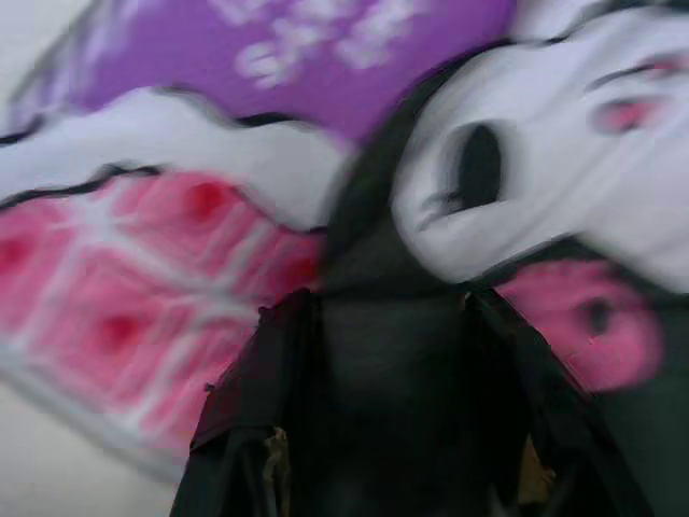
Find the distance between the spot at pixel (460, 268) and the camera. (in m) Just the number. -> 0.100
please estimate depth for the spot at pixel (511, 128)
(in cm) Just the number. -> 9.8
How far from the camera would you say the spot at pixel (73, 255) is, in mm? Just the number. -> 92
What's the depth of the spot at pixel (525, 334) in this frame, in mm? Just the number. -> 78
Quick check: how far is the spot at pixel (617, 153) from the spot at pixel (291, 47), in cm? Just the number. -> 7.6
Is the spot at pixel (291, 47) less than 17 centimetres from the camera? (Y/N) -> Y
